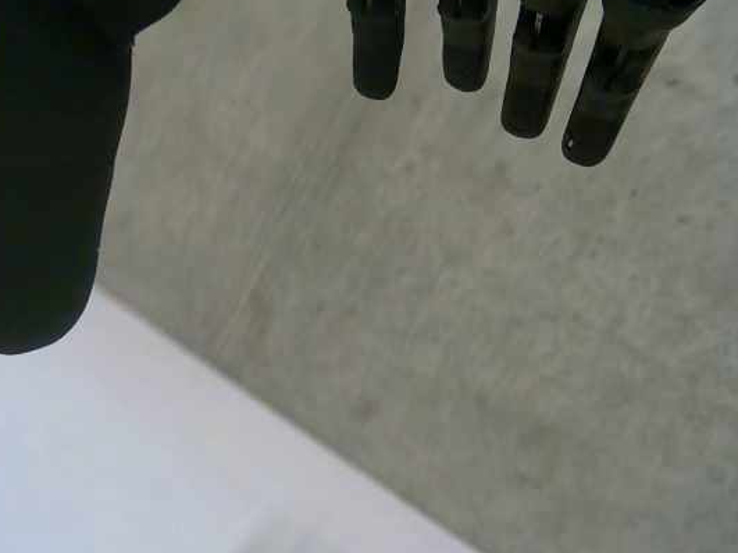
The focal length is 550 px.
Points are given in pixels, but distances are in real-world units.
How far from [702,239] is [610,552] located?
0.361m

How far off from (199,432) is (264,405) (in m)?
0.138

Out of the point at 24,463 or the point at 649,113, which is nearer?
the point at 24,463

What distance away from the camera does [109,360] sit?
1.989 ft

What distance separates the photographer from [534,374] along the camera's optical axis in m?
0.627

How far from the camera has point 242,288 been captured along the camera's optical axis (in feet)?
2.330

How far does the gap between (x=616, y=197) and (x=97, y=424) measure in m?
0.574

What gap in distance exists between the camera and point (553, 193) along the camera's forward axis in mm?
614

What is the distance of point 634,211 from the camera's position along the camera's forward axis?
1.954 ft

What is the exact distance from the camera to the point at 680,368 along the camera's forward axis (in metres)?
0.591

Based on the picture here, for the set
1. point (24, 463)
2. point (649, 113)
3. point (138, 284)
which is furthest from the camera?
point (138, 284)

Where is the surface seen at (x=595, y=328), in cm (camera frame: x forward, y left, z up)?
(61.0, -25.0, -5.8)

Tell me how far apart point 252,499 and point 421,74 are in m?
0.498

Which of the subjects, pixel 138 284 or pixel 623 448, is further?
pixel 138 284

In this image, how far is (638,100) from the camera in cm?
59.0

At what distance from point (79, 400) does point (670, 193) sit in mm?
637

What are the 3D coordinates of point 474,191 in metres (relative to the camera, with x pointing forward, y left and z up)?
(0.635, -0.121, 0.098)

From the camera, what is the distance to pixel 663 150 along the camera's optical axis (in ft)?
1.923

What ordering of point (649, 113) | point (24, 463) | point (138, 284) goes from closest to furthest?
point (24, 463) < point (649, 113) < point (138, 284)

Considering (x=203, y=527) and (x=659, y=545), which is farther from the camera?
(x=659, y=545)

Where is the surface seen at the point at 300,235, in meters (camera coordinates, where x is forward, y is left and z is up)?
(0.688, 0.086, 0.051)

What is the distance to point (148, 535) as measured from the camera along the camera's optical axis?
1.339ft

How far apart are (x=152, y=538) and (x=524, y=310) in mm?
437
